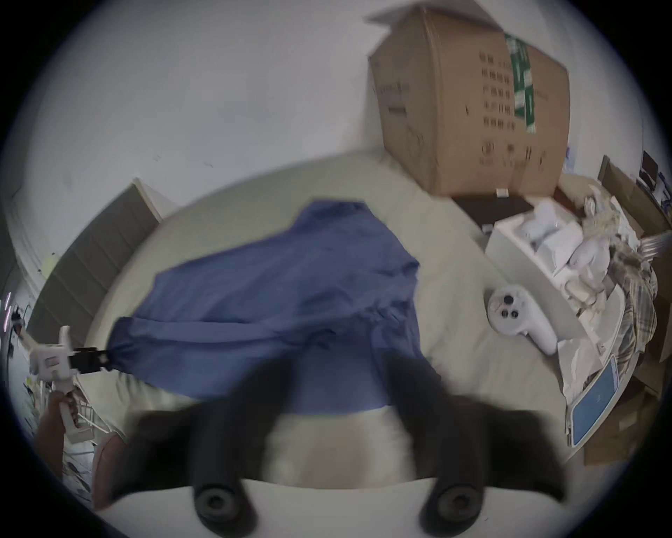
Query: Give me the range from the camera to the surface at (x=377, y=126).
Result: 0.796 m
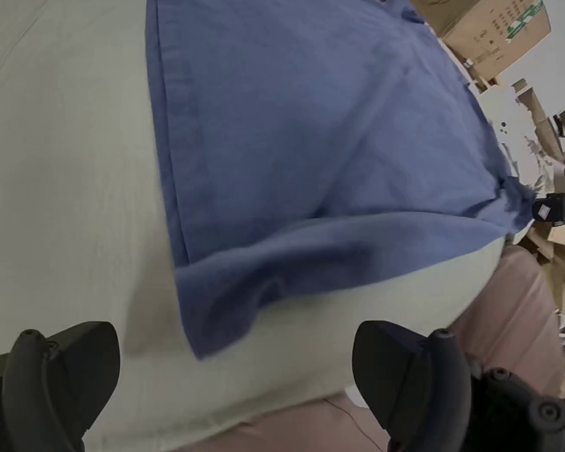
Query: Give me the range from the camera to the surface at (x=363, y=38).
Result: 0.252 m
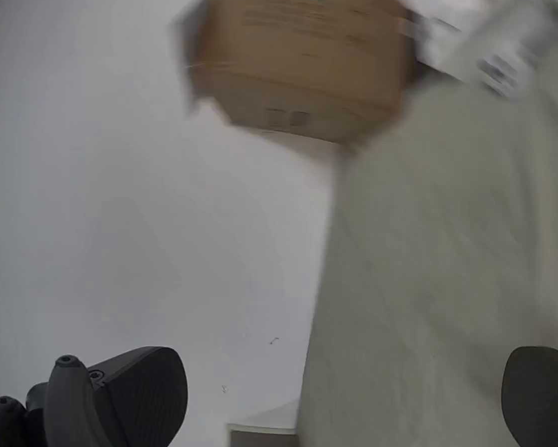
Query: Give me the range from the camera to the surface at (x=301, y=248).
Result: 1.231 m
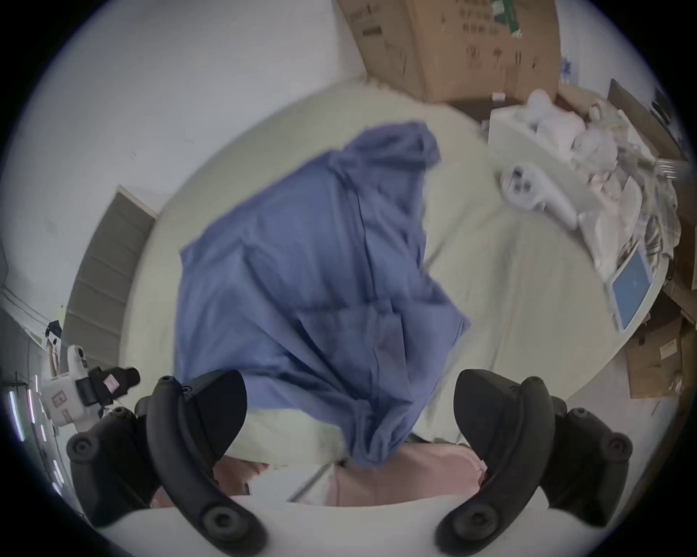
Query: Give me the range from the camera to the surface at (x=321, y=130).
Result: 0.443 m
